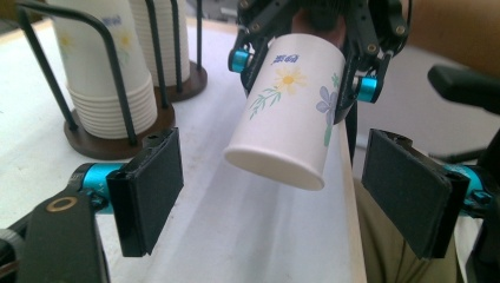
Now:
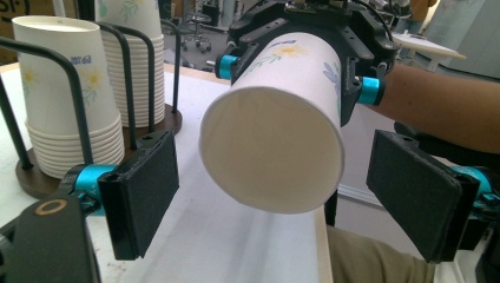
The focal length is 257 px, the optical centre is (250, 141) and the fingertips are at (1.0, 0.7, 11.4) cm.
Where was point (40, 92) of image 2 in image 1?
[78, 56]
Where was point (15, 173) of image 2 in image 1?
[64, 134]
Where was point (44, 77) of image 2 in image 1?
[80, 41]
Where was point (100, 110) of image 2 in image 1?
[133, 71]
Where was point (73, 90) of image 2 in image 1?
[109, 52]
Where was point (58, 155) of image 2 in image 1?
[99, 116]
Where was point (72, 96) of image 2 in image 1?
[108, 59]
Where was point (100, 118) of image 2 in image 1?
[134, 79]
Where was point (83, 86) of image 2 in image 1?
[116, 48]
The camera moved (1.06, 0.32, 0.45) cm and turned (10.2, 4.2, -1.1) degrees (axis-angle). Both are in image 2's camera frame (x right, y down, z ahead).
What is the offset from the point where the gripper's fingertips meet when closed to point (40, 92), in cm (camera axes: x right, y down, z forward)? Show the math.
In image 1: (78, 56)
Lens distortion: small
With the camera's turn undone = (78, 56) rotated by (-10.2, -4.2, 1.1) degrees = (59, 98)
Parallax in x = 59 − 40 = 19 px
Pixels from centre = 59 − 250 = -191 px
Depth = (focal length × move right − pixels from centre × move ahead) / parallax = (257 × 1.06 − (-191) × 0.45) / 19 = (272.42 − (-85.95)) / 19 = 358.37 / 19 = 18.9 cm
Right of the camera = (x − centre x) × depth / focal length = (40 − 250) × 18.9 / 257 = -15.4 cm
Down from the camera = (y − centre y) × depth / focal length = (92 − 141) × 18.9 / 257 = -3.6 cm
From the fingertips = (right, down, depth) − fingertips = (-15.4, -3.6, 18.9) − (1.0, 0.7, 11.4) = (-16.4, -4.3, 7.5) cm
Between the fingers? no
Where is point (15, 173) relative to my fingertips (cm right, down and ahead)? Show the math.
In image 1: (64, 134)
Lens distortion: small
With the camera's turn undone = (64, 134) rotated by (-10.2, -4.2, 1.1) degrees = (31, 177)
Parallax in x = 31 − 15 = 16 px
Pixels from centre = 31 − 250 = -219 px
Depth = (focal length × move right − pixels from centre × move ahead) / parallax = (257 × 1.06 − (-219) × 0.45) / 16 = (272.42 − (-98.55)) / 16 = 370.97 / 16 = 23.2 cm
Right of the camera ≈ -21.4 cm
Down from the camera ≈ 2.9 cm
From the fingertips = (right, down, depth) − fingertips = (-21.4, 2.9, 23.2) − (1.0, 0.7, 11.4) = (-22.4, 2.2, 11.8) cm
Between the fingers? no
